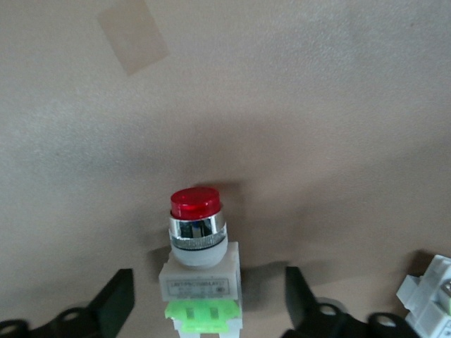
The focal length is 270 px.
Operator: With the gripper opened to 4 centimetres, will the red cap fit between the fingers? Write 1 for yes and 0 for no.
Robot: 1
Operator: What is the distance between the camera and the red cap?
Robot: 12.1 centimetres
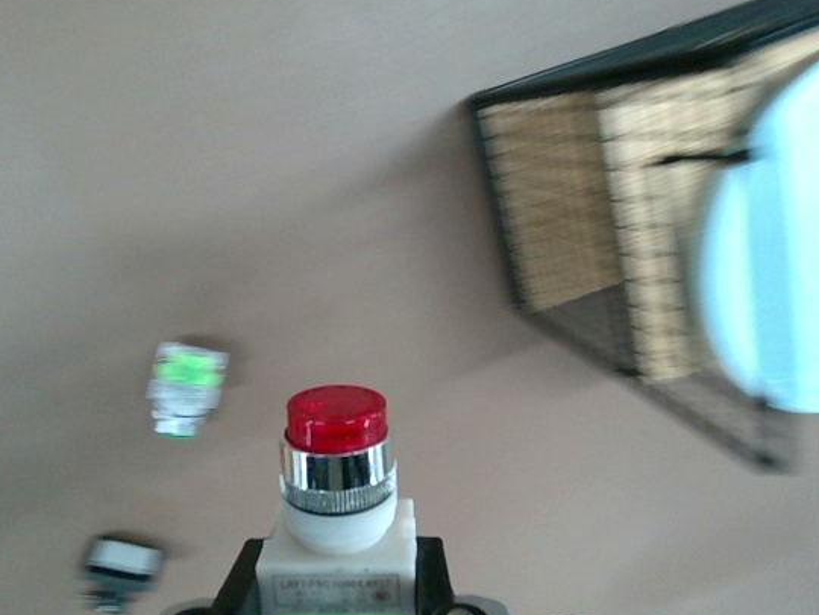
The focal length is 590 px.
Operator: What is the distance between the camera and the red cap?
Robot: 13.3 centimetres
